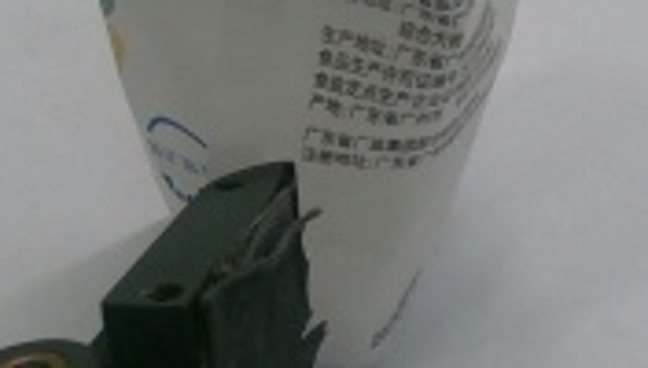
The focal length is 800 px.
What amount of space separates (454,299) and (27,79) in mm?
110

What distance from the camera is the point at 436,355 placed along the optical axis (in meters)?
0.15

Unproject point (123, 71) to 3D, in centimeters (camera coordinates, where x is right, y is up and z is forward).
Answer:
(-2.8, 1.6, 12.6)

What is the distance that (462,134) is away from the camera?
0.397 feet

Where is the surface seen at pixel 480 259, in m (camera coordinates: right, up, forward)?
(0.034, -0.016, 0.170)

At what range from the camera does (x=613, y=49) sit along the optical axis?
227mm

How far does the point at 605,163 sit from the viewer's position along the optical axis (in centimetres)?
19.4

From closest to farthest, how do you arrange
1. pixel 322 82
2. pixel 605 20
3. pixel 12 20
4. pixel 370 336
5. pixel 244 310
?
pixel 244 310
pixel 322 82
pixel 370 336
pixel 12 20
pixel 605 20

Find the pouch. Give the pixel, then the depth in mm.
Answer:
(307, 38), 106 mm

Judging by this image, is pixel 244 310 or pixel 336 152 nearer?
pixel 244 310

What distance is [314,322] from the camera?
0.425ft

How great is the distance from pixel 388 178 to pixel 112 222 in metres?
0.08

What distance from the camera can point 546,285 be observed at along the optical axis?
166mm

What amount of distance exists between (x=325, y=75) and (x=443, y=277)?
72 mm

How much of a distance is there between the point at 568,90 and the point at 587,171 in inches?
1.22

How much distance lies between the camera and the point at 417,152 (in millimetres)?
114

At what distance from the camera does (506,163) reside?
191mm

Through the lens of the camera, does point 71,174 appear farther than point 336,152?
Yes
